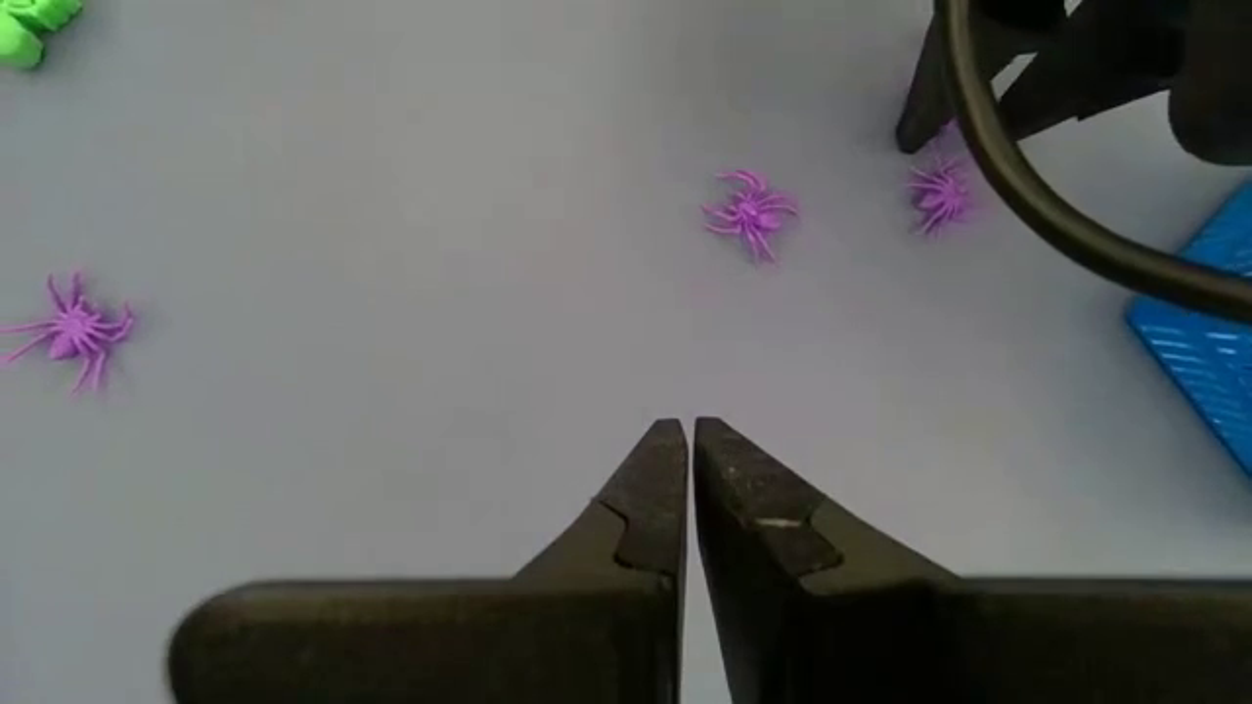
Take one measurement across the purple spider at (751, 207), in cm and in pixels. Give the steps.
True size ≈ 2.2 cm
Edge pixels: (733, 236), (767, 184)
Apparent size = √((767 - 733)² + (236 - 184)²) = 62 px
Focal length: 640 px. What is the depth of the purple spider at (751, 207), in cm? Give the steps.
Depth = focal length × true size / apparent size = 640 × 2.2 / 62 = 22.7 cm
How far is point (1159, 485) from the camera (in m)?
0.245
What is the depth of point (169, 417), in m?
0.183
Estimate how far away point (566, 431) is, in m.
0.204
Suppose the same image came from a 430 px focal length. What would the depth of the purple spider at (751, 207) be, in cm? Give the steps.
Depth = focal length × true size / apparent size = 430 × 2.2 / 62 = 15.3 cm
